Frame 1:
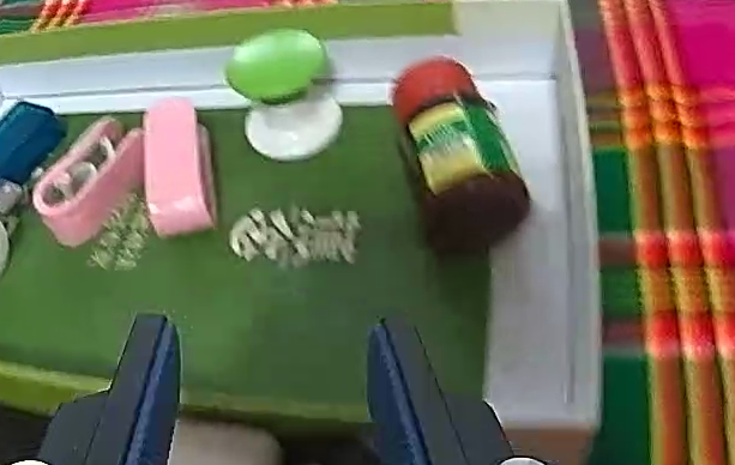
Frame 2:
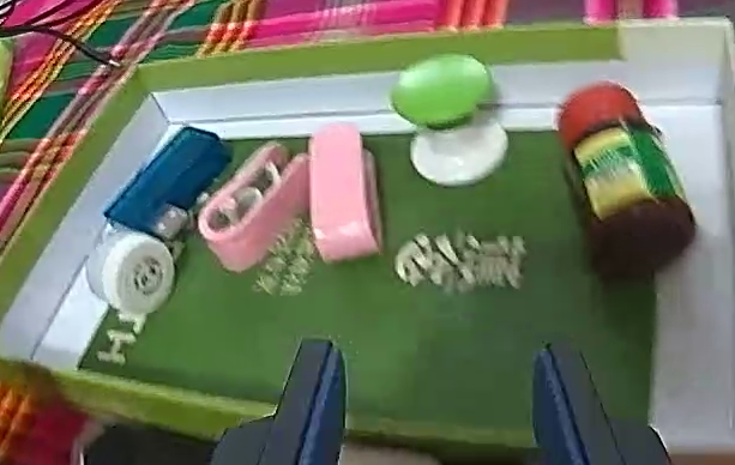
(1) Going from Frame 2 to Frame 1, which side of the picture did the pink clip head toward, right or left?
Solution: left
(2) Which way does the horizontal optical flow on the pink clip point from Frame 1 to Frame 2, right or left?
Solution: right
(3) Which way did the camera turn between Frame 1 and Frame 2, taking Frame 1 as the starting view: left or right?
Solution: left
